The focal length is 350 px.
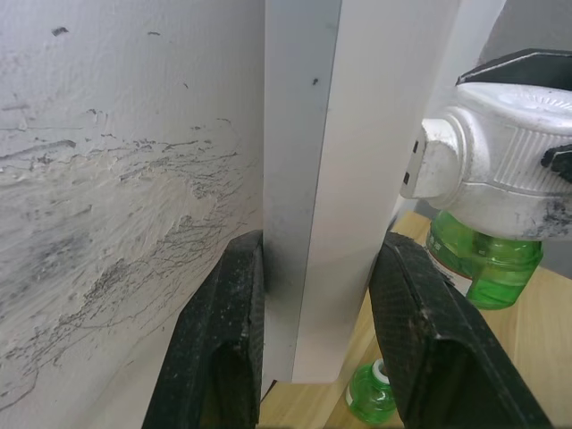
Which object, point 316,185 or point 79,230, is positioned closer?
point 316,185

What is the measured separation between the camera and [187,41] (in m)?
0.10

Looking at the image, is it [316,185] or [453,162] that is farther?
[453,162]

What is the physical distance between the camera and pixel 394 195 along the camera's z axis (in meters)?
0.07

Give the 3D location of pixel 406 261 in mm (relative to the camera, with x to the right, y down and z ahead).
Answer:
(26, 11, 73)

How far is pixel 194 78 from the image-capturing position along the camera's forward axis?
0.11m

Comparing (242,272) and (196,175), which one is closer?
(242,272)

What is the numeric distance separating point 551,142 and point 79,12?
0.12 meters

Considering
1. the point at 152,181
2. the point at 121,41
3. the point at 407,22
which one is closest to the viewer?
the point at 407,22

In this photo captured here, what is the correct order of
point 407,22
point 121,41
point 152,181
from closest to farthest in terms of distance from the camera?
point 407,22
point 121,41
point 152,181

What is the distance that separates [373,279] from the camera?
8.6 cm

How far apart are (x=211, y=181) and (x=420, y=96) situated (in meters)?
0.09

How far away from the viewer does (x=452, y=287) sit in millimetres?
67

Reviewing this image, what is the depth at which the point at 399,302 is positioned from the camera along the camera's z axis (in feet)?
0.23

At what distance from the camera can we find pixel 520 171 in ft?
0.30

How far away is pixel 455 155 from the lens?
0.10 m

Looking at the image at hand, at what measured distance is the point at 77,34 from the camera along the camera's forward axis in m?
0.08

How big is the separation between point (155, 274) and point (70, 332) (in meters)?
0.03

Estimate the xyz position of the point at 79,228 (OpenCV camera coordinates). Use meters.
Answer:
(-0.056, 0.005, 0.099)

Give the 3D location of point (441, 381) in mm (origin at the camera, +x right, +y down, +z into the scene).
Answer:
(29, 30, 61)

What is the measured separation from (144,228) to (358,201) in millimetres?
79

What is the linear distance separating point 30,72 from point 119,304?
0.08 metres

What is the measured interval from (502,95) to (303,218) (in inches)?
2.90
